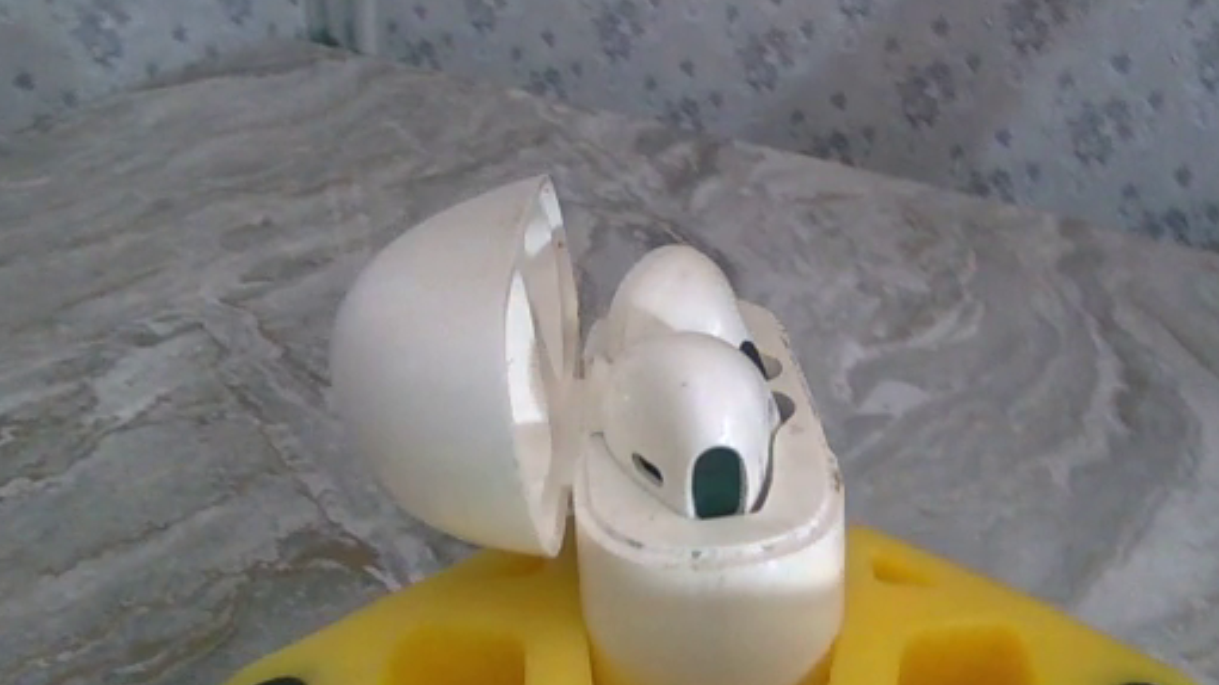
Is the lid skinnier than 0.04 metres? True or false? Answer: true
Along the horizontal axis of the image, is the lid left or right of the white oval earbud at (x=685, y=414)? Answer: left
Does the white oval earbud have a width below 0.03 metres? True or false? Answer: true
